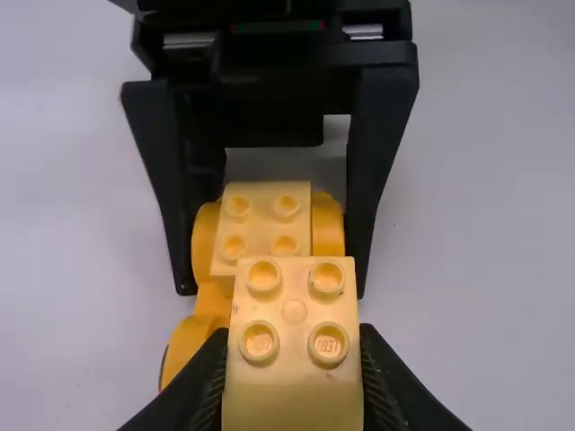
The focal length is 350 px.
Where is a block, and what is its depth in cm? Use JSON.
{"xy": [294, 361], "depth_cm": 8.0}
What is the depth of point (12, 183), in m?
0.190
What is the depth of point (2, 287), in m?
0.155
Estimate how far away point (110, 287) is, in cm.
15.2
